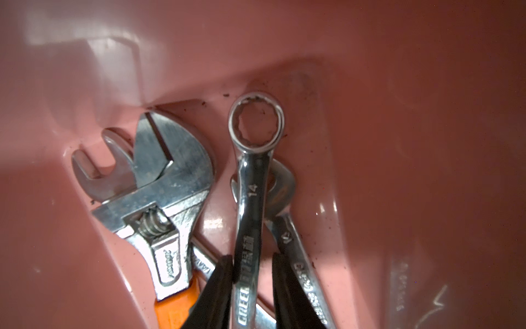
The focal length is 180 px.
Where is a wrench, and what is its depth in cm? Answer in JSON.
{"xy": [253, 156], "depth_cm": 7.9}
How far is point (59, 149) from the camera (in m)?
0.090
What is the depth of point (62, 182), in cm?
9.5
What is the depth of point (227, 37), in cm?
7.4
